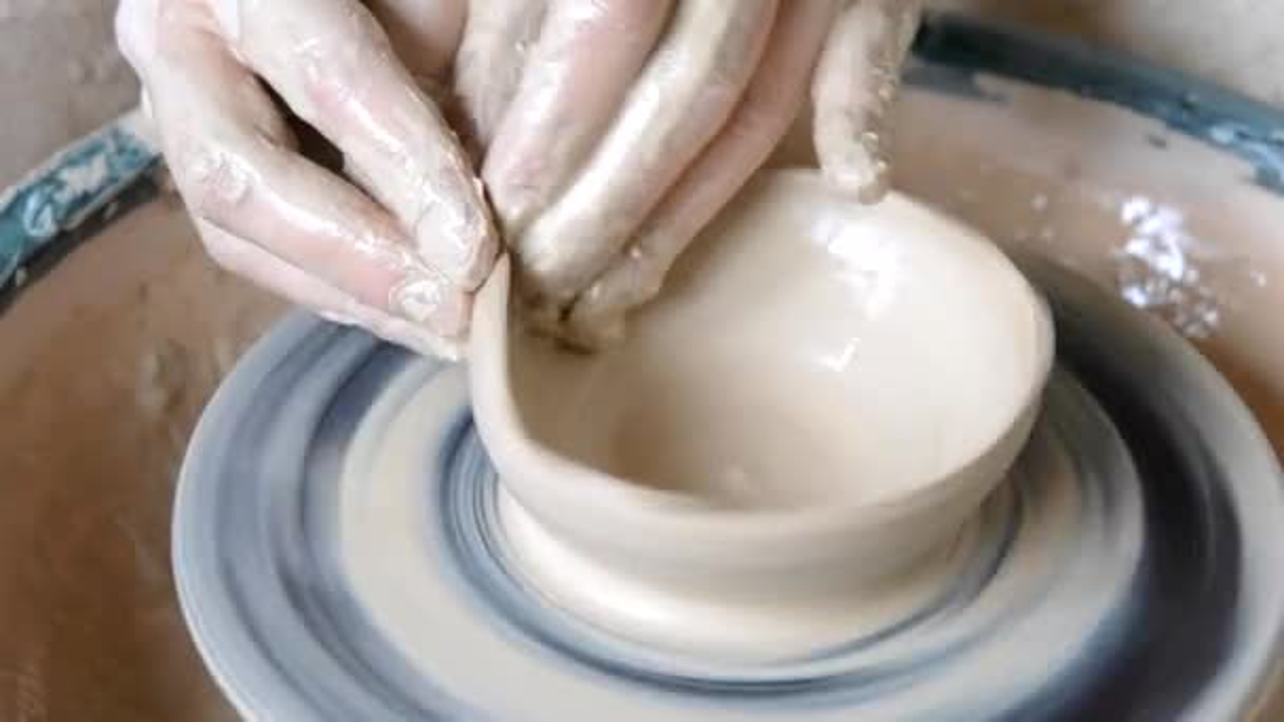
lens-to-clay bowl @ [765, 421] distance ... 65 cm.
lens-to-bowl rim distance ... 53 cm.
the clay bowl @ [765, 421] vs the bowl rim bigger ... The clay bowl.
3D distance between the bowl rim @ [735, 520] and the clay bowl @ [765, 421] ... 12 cm.
